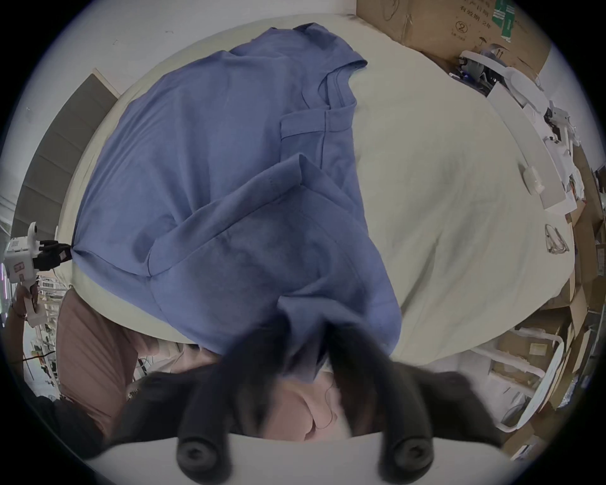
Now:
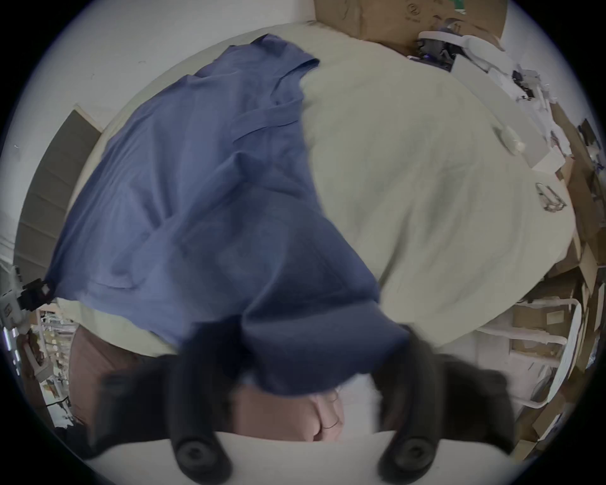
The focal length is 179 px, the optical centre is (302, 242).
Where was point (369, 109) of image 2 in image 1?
[414, 126]
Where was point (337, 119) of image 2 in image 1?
[383, 131]
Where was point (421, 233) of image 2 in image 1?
[444, 262]
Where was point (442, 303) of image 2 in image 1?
[449, 327]
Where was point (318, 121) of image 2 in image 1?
[365, 130]
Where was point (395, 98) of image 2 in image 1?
[437, 118]
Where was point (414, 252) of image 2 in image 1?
[435, 279]
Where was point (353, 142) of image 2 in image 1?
[397, 161]
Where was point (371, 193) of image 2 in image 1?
[408, 217]
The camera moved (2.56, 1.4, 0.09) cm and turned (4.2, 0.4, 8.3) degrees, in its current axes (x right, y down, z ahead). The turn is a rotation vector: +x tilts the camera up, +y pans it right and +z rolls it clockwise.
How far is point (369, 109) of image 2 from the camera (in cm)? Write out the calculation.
Same point in image 1: (414, 126)
Lens distortion: too large to triangulate
Depth by eye ~ 14.1 cm
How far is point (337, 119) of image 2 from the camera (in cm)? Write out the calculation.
Same point in image 1: (383, 131)
Lens distortion: too large to triangulate
Depth by eye ~ 13.9 cm
